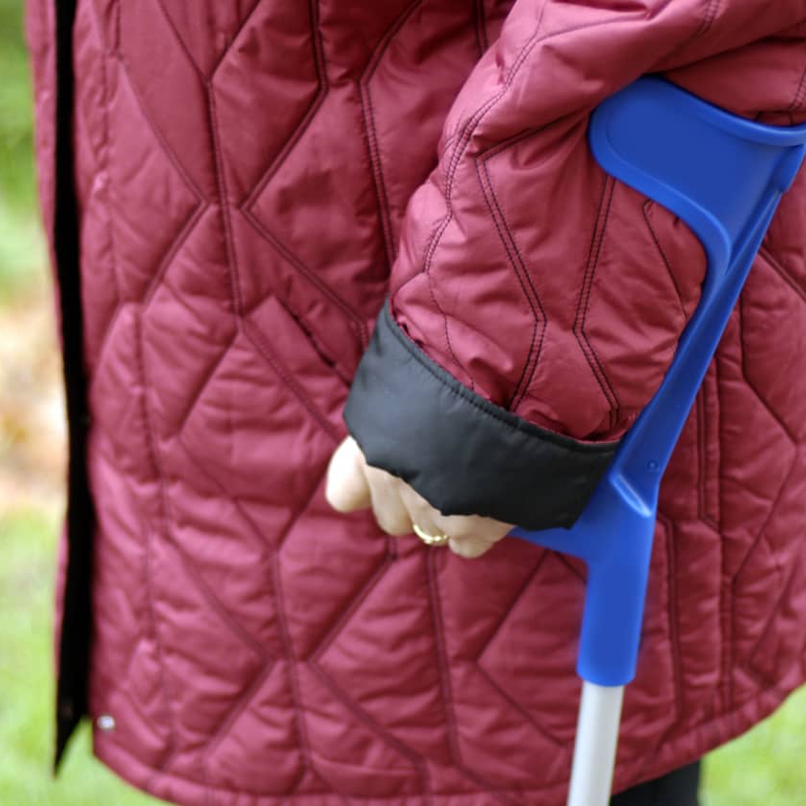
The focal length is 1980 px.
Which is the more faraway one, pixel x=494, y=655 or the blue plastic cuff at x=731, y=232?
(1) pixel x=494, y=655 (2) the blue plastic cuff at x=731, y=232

(1) pixel x=494, y=655

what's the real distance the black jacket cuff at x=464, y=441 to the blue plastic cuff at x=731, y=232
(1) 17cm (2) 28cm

(1) 17cm

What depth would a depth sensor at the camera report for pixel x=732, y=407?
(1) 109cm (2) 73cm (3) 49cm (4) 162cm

(1) 109cm

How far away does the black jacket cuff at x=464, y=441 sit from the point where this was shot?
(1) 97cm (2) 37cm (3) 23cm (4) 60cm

(1) 97cm

